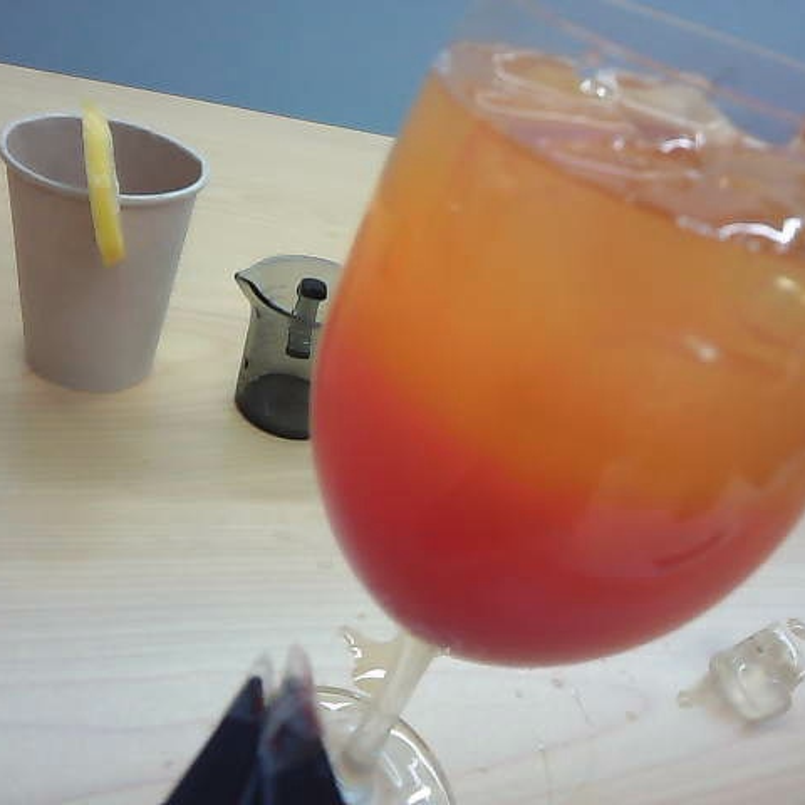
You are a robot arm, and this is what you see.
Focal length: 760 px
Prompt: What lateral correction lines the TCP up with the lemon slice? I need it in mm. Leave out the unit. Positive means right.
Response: -66

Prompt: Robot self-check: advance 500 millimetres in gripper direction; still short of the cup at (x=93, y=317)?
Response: No

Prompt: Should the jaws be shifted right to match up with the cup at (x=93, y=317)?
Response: No

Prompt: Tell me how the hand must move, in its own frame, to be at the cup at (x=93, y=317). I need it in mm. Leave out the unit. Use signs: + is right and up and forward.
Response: -90, -34, 208

